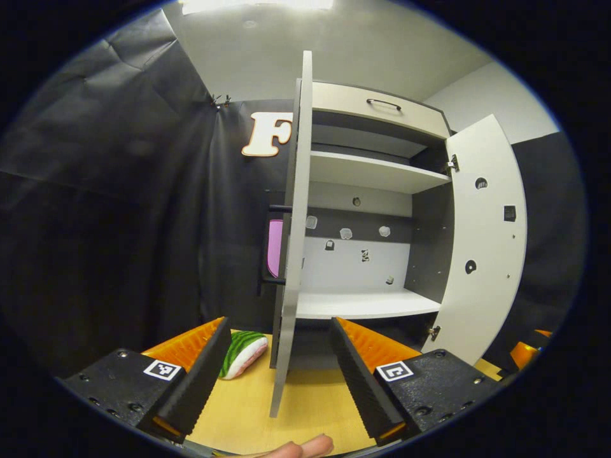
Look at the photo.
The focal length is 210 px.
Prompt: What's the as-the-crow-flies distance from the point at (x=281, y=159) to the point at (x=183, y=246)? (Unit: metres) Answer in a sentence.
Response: It comes to 0.601 meters.

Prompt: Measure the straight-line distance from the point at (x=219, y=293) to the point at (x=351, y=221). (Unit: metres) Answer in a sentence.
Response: That's roughly 0.691 meters.

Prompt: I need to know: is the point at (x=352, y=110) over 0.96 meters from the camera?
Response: nope

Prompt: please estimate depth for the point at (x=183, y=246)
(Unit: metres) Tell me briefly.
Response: Looks like 0.700 meters.

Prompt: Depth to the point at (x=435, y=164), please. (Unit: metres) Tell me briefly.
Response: Close to 0.574 meters.

